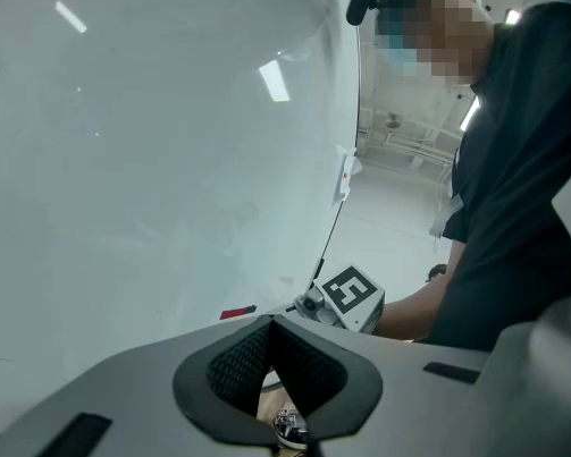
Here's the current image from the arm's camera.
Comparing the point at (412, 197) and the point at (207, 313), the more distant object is the point at (412, 197).
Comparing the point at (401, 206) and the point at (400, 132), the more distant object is the point at (401, 206).
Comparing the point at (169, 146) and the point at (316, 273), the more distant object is the point at (316, 273).
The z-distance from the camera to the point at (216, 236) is 5.2 in.
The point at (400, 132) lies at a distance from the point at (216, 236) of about 101.1 in.
